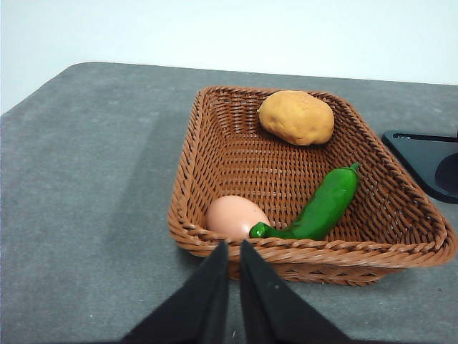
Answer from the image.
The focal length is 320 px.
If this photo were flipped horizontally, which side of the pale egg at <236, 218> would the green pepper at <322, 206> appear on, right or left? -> Left.
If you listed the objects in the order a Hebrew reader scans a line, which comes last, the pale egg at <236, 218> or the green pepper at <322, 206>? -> The pale egg.
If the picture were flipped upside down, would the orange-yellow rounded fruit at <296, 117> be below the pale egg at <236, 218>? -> Yes.
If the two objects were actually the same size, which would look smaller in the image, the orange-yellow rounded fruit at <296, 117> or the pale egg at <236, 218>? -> The orange-yellow rounded fruit.
